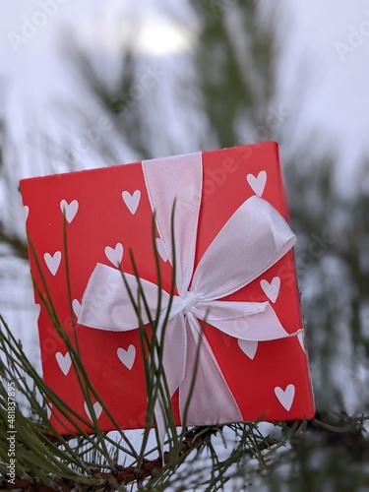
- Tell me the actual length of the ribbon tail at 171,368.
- 0.061 meters
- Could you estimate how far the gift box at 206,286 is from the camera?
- 0.482 meters
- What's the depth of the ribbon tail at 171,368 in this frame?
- 0.474 meters
